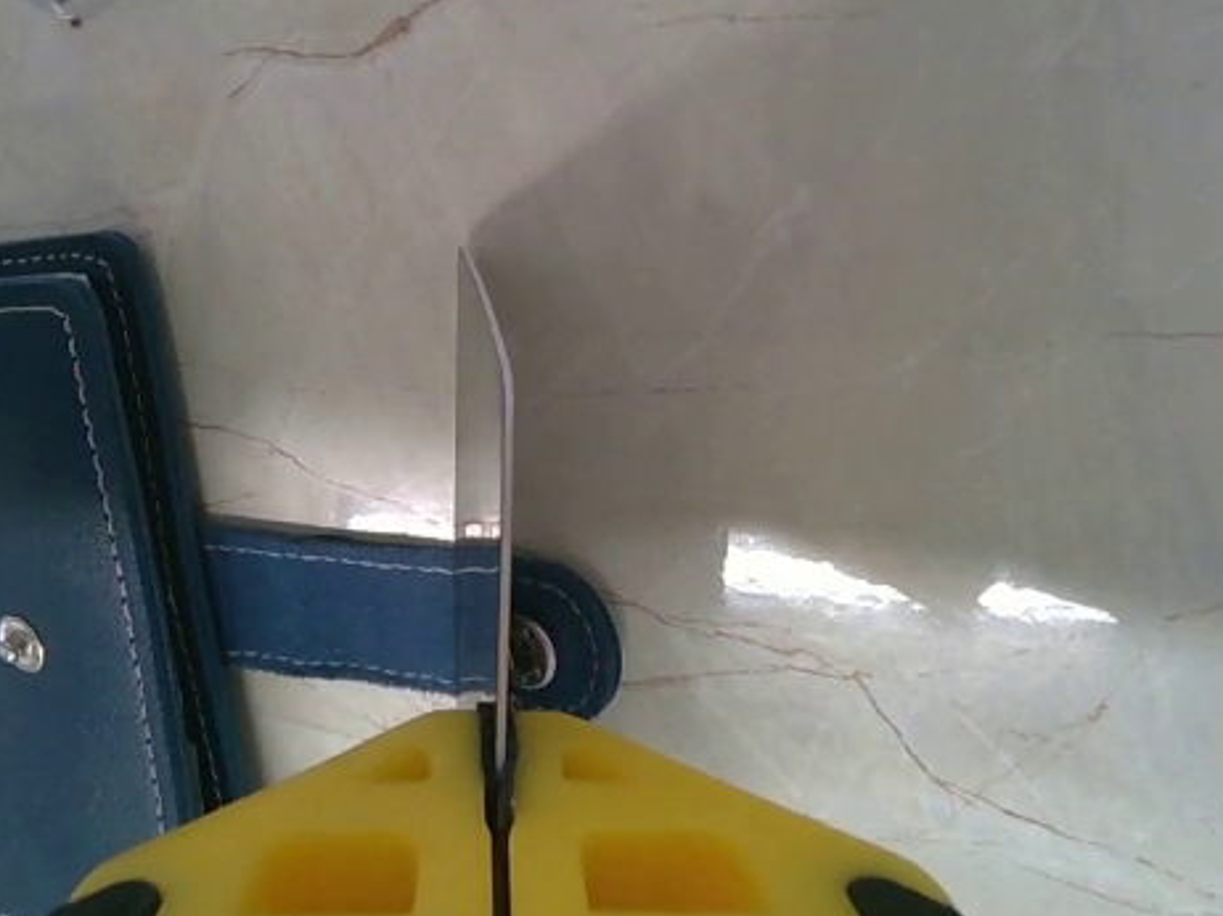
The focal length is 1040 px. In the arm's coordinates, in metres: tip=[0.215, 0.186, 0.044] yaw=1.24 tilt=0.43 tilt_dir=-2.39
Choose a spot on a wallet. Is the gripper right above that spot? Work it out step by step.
Wallet: at (38, 618)
Going straight down, the gripper lands at: (613, 592)
Gap right in the image ≈ -0.079 m
Gap up in the image ≈ -0.011 m
Image right, in the arm's axes = (cos(yaw), sin(yaw)) = (cos(1.24), sin(1.24)) = (0.325, 0.946)
Image up, in the arm's axes = (-sin(yaw), cos(yaw)) = (-0.946, 0.325)
Move = gap right × image right + gap up × image up = -0.079 × (0.325, 0.946) + (-0.011) × (-0.946, 0.325) = (-0.015, -0.078) m
New position = tip + move = (0.215, 0.186) + (-0.015, -0.078) = (0.200, 0.108) m
Distance to move = √((-0.015)² + (-0.078)²) = 0.079 m
Lined up (within 0.02 m)? 0.079 ≥ 0.02, so no
